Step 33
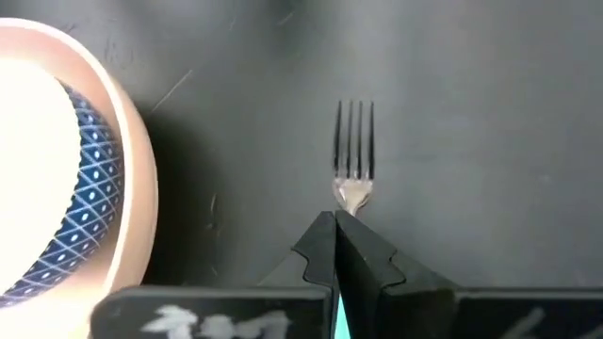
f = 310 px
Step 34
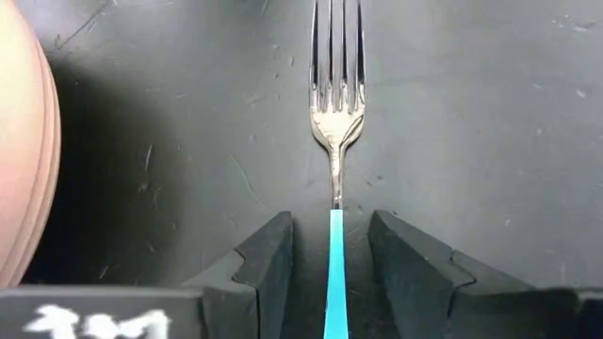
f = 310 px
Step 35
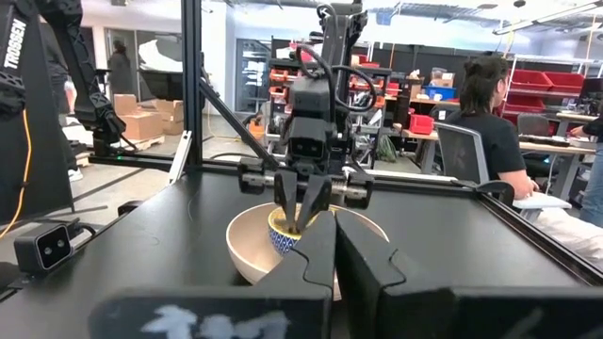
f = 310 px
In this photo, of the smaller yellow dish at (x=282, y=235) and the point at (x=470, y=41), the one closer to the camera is the smaller yellow dish at (x=282, y=235).
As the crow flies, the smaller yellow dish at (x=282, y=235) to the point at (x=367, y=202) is thirteen centimetres.
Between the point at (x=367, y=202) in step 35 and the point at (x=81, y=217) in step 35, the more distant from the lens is the point at (x=81, y=217) in step 35.
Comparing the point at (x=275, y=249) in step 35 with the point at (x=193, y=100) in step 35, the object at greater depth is the point at (x=193, y=100) in step 35.
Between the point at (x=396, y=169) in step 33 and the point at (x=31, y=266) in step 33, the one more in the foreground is the point at (x=31, y=266) in step 33.
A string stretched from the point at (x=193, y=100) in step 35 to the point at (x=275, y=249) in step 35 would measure forty-six centimetres.
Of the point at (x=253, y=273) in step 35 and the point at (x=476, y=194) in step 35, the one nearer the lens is the point at (x=253, y=273) in step 35.
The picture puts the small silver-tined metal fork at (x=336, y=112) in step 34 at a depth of eleven centimetres.
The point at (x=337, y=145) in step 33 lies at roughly seventeen centimetres from the camera.
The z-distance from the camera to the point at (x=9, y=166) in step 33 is thirteen centimetres.
